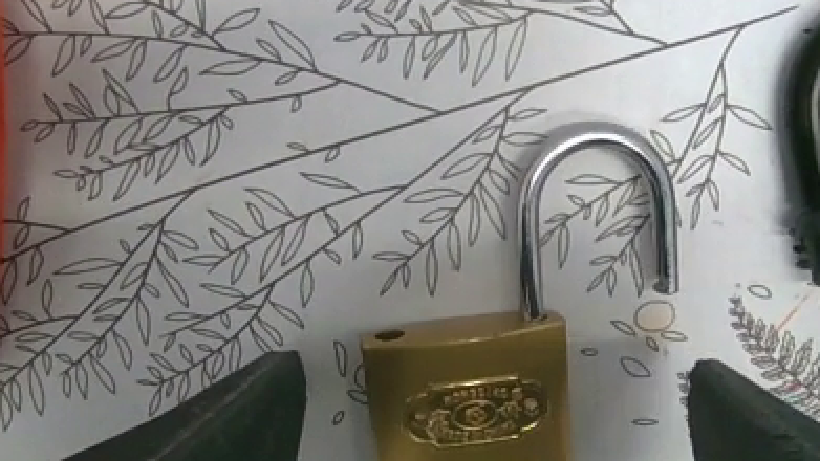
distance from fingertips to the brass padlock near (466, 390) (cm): 0.9
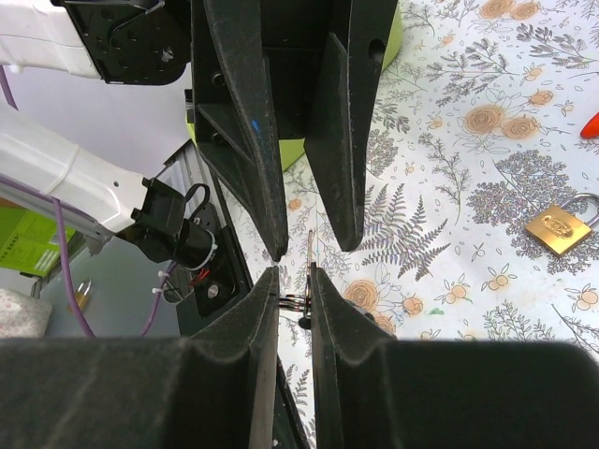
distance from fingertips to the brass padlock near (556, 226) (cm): 26.3
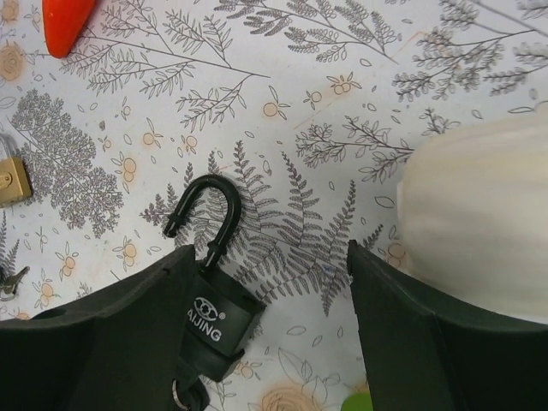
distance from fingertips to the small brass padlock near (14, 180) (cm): 23.1
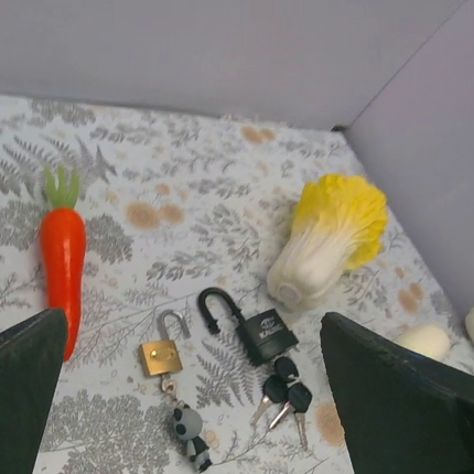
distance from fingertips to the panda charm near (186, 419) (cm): 25.5
